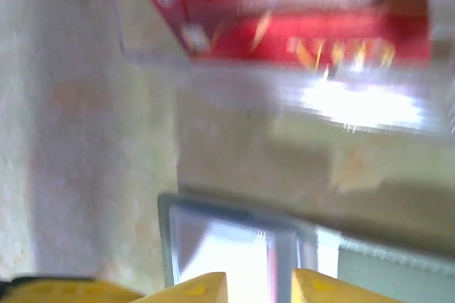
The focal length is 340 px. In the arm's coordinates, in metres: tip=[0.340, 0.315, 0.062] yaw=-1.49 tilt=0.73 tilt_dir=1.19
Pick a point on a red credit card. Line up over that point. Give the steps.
Red credit card: at (319, 33)
Spot straight below the gripper: (326, 242)
Error right in the image: about 0.011 m (as if seen from straight overhead; perspective puts the point's pixel left of the landing spot)
Error up in the image: about 0.067 m
Image right, in the arm's axes = (cos(yaw), sin(yaw)) = (cos(-1.49), sin(-1.49)) = (0.081, -0.997)
Image up, in the arm's axes = (-sin(yaw), cos(yaw)) = (0.997, 0.081)
Move = error right * image right + error up * image up = 0.011 * (0.081, -0.997) + 0.067 * (0.997, 0.081) = (0.068, -0.006) m
Target = tip + move = (0.340, 0.315) + (0.068, -0.006) = (0.408, 0.309) m
Length of the move = sqrt(0.068^2 + (-0.006)^2) = 0.068 m
Lined up already (within 0.02 m)? 0.068 >= 0.02, so no
